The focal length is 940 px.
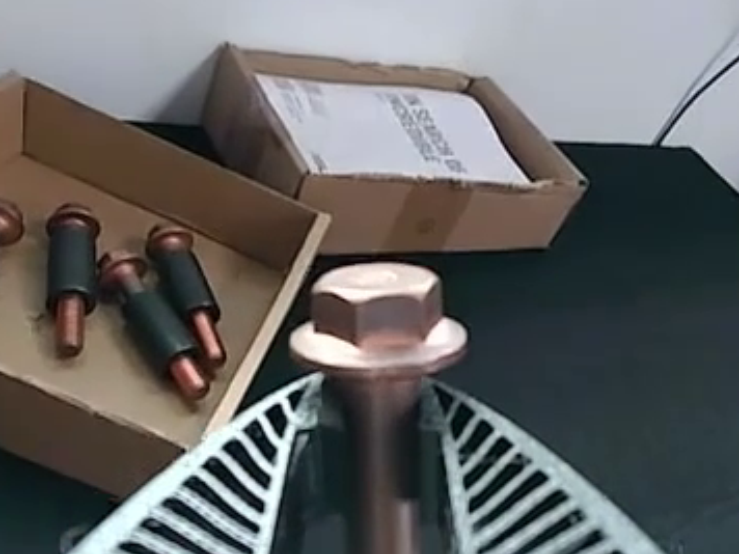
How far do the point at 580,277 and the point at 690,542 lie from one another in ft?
0.694

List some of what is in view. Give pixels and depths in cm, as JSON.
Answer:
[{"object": "copper bolt", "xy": [378, 494], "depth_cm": 13.3}]

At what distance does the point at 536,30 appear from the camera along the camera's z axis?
2.252 feet

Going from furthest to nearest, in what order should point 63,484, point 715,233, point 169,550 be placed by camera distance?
point 715,233 → point 63,484 → point 169,550

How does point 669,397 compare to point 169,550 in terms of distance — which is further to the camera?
point 669,397

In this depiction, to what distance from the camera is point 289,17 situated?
0.585m

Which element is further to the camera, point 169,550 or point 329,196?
point 329,196

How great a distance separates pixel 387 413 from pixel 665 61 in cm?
72.5

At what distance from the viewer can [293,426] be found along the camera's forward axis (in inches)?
4.90

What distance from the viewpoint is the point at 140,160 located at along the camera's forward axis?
1.649ft

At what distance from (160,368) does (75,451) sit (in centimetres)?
7.3

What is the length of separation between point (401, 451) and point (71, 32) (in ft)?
1.506

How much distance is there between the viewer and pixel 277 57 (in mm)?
595

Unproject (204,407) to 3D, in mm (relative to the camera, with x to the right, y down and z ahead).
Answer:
(-73, 58, 426)

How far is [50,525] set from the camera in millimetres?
357

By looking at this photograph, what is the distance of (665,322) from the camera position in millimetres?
620

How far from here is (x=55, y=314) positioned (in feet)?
1.434

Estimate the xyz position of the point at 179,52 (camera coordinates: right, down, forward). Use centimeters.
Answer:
(-11.2, -13.3, 56.7)
